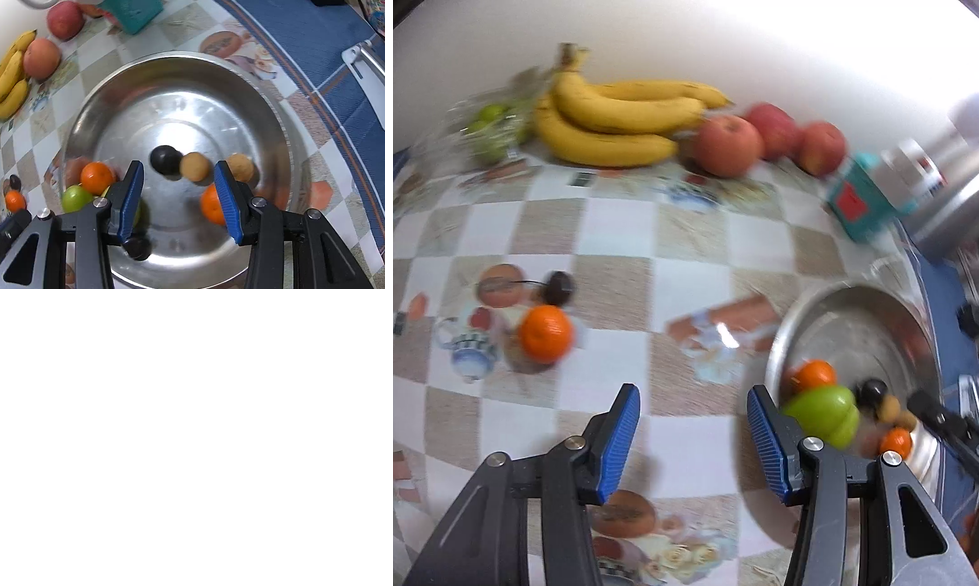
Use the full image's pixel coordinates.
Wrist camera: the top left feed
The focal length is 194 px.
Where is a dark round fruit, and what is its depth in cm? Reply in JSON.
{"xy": [166, 159], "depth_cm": 16.7}
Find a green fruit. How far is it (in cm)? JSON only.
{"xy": [76, 197], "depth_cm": 14.0}
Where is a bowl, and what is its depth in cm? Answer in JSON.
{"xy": [252, 120], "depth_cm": 16.8}
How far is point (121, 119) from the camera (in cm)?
21.4
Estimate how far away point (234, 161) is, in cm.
15.0
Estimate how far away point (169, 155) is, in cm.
16.8
